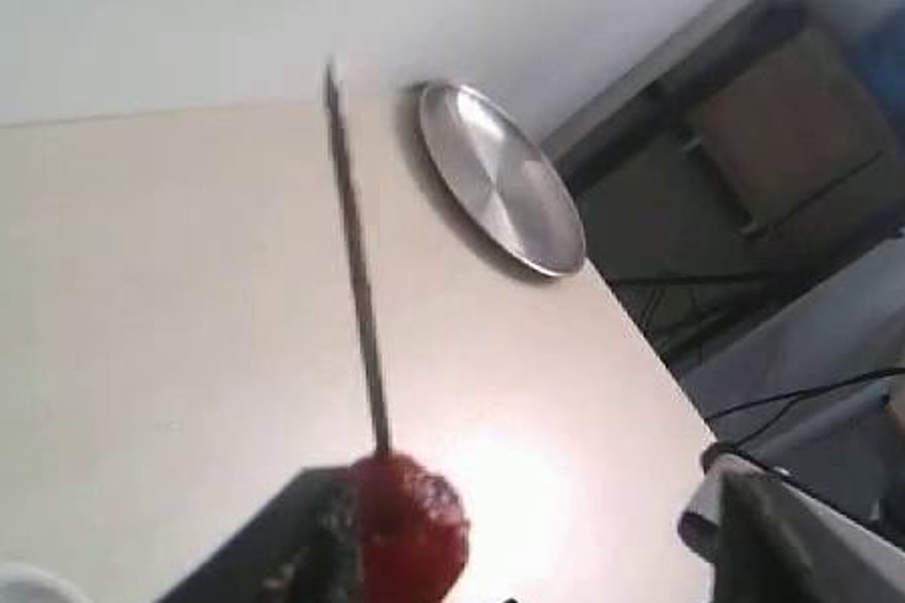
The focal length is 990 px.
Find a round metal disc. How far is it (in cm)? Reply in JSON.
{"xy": [503, 179], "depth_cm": 87.8}
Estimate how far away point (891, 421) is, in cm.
186.4
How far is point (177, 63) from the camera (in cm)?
52.3
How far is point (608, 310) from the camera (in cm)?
89.8
